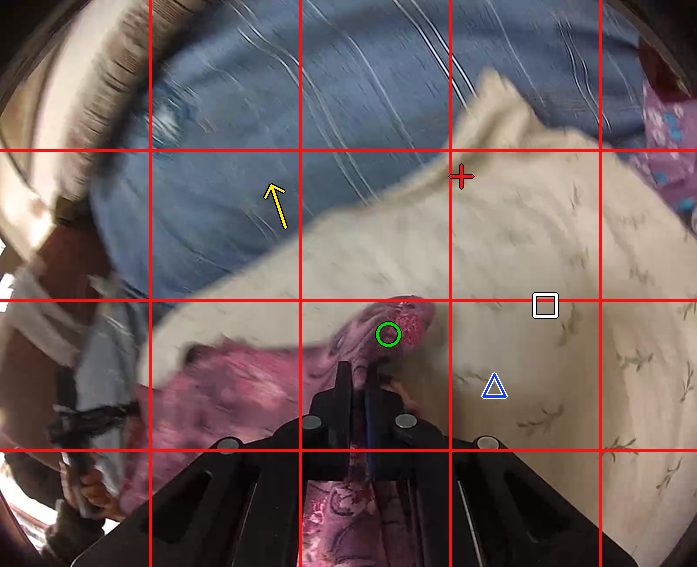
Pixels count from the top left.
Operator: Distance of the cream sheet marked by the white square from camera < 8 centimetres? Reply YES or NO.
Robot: NO.
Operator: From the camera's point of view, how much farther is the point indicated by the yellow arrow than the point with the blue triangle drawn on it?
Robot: 19.1 centimetres.
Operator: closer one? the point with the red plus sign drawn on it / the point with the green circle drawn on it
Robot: The point with the green circle drawn on it.
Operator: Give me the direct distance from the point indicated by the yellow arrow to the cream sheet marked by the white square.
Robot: 32.2 centimetres.
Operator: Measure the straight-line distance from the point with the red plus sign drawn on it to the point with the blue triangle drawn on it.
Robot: 19.4 centimetres.
